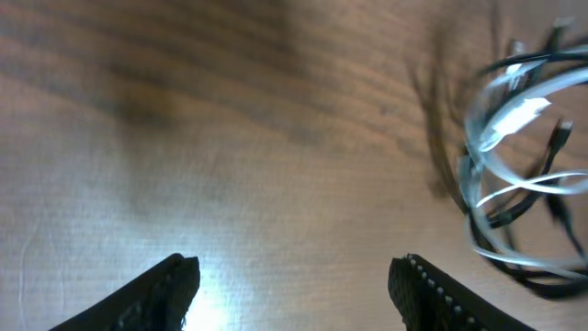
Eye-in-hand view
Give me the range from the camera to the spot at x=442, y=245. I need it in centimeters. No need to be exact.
24 cm
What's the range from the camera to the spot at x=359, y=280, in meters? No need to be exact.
0.21 m
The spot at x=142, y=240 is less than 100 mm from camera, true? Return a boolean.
False
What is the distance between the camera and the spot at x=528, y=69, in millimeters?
250 mm
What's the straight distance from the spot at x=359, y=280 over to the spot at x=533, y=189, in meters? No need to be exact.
0.20 m
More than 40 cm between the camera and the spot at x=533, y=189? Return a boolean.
False
